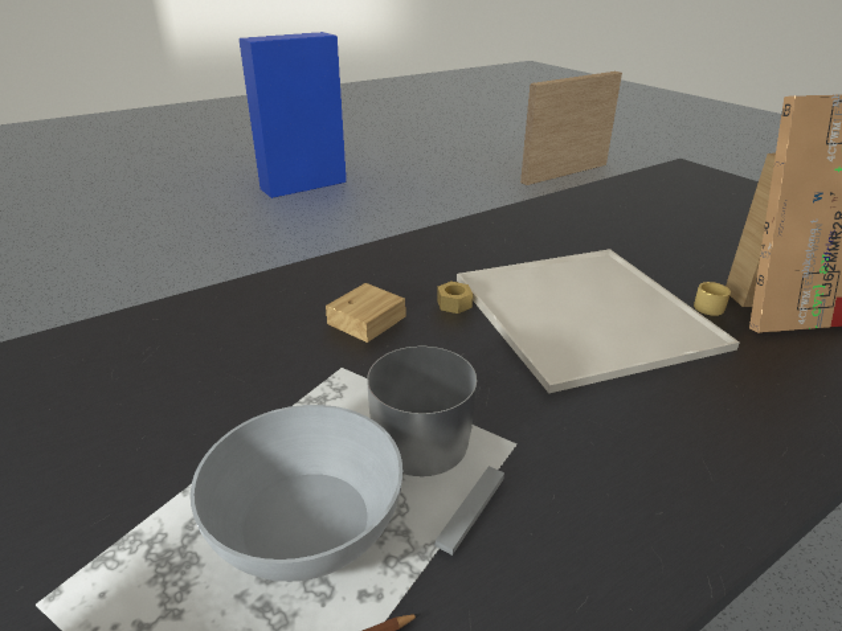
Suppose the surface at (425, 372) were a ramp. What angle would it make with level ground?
approx. 88°

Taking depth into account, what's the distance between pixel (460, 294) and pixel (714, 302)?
approx. 30.1cm

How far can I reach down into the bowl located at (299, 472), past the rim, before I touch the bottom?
approx. 5.0cm

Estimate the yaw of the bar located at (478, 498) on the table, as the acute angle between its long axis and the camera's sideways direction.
approx. 58°

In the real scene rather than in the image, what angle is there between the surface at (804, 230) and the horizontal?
approx. 76°

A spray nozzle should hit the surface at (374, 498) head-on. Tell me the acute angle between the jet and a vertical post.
approx. 49°

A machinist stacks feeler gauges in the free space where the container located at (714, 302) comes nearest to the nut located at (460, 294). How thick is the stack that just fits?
approx. 27.3cm

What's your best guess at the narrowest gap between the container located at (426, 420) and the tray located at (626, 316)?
approx. 10.1cm

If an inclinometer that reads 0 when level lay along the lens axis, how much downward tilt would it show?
approx. 32°

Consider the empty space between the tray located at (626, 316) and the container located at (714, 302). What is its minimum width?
approx. 1.6cm

